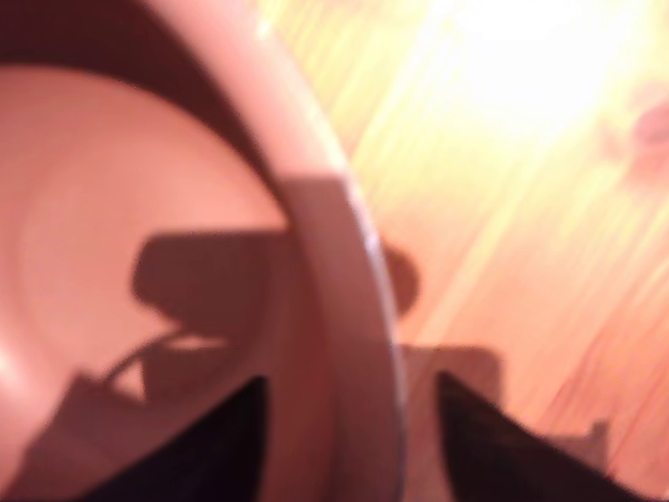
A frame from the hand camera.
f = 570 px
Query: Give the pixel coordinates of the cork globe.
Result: No cork globe in view
